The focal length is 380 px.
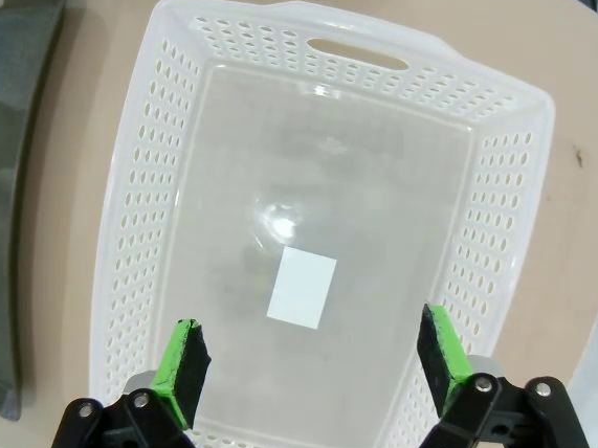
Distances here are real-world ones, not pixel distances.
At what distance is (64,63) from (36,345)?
9.44 inches

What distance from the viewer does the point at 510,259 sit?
0.176 meters

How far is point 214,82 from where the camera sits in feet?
0.785

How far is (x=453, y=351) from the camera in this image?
4.07 inches

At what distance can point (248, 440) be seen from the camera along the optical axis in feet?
0.883

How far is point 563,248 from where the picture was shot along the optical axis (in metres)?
0.247

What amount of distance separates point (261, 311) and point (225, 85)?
155 mm

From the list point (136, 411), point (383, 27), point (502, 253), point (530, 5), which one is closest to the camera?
point (136, 411)

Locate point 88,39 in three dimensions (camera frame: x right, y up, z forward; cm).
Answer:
(-16.3, 14.4, 24.0)

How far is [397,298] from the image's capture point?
253 millimetres

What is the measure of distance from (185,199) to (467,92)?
7.41 inches

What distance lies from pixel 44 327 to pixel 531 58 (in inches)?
17.61

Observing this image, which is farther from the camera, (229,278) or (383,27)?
(229,278)

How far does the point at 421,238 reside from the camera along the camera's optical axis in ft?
0.814

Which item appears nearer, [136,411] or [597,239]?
[136,411]

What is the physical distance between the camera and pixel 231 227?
9.84 inches

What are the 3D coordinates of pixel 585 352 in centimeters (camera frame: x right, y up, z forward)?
(25.3, -11.2, 25.5)

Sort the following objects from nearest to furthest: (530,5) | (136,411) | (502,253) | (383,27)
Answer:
1. (136,411)
2. (383,27)
3. (502,253)
4. (530,5)

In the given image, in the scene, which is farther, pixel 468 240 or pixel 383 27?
pixel 468 240

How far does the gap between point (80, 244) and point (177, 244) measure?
3.26 inches

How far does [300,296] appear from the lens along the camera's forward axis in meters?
0.254

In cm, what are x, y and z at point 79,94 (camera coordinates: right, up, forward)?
(-16.7, 9.9, 24.4)

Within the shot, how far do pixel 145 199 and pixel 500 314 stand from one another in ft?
0.676
